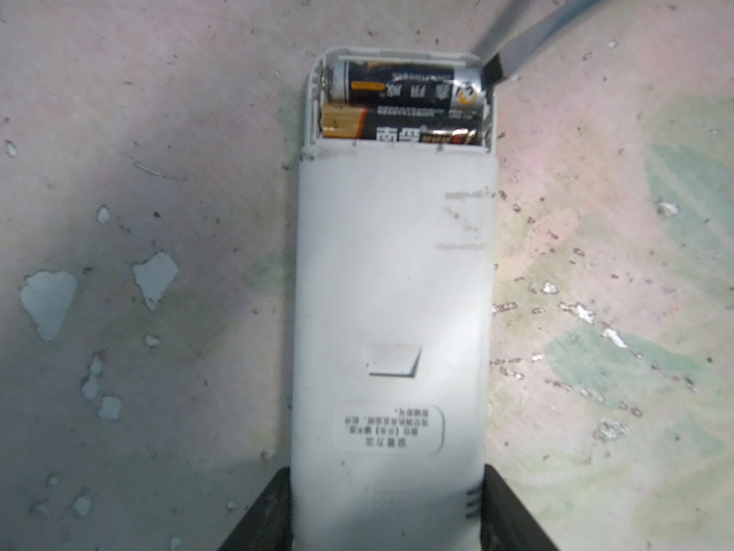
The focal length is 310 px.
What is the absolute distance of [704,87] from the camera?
95 millimetres

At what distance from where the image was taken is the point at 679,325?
0.298 ft

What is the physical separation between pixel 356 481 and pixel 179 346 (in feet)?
0.223

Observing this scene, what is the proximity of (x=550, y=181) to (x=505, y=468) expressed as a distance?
0.281ft

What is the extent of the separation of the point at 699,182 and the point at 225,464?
171 millimetres

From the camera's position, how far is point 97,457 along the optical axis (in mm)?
100

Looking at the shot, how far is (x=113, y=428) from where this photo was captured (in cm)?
10.1

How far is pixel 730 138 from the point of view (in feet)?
0.308

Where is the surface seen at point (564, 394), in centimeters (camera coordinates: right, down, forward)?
(6.3, 3.5, 9.2)

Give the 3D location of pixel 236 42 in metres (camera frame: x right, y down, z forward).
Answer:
(-0.041, -0.068, 0.106)

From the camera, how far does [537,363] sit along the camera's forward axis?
0.305ft

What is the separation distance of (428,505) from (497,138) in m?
0.103

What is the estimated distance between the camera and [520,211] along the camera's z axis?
0.097 metres

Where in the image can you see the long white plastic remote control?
(393, 295)

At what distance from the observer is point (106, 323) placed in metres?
0.103
